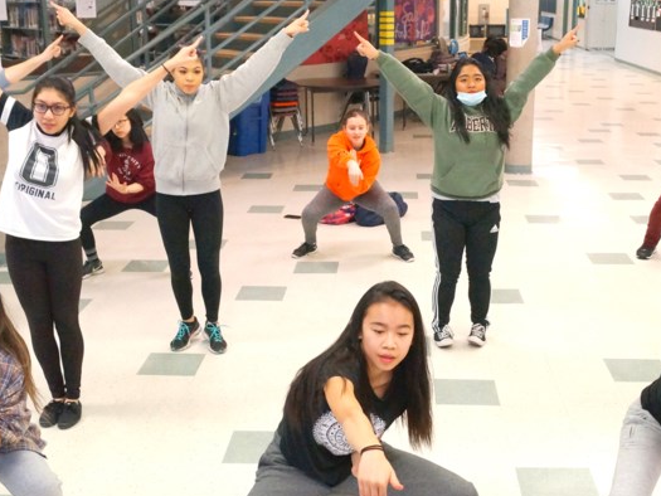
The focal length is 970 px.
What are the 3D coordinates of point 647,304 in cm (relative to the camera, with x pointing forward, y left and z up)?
(574, -191, -34)

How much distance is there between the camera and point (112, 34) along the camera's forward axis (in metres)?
11.3

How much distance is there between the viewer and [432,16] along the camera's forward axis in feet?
48.9

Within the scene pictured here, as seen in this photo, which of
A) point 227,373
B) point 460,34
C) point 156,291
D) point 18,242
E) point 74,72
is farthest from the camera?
point 460,34

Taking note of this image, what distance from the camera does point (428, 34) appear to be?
14906 millimetres

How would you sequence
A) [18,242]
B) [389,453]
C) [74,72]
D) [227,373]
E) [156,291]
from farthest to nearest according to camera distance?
[74,72]
[156,291]
[227,373]
[18,242]
[389,453]

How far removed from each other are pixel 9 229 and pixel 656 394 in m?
2.58

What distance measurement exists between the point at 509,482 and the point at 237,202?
212 inches

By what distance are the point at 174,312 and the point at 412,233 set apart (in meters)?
2.39

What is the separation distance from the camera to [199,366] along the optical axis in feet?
16.1

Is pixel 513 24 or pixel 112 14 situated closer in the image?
pixel 513 24

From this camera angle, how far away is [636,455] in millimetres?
2868

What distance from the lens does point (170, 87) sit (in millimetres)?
4735

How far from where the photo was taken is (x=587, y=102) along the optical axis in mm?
15639

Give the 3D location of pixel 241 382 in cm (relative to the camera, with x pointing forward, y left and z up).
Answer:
(469, 43, -65)

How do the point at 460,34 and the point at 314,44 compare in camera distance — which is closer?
the point at 314,44

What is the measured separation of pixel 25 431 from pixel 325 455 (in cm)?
96

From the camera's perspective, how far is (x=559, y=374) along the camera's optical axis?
4.71 metres

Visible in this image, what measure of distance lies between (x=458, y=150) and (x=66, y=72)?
740cm

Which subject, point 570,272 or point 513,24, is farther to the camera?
point 513,24

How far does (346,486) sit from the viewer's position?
9.15 ft

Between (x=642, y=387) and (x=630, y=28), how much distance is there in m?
19.4

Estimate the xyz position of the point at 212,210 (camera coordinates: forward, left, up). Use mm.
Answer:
(4840, 586, 183)
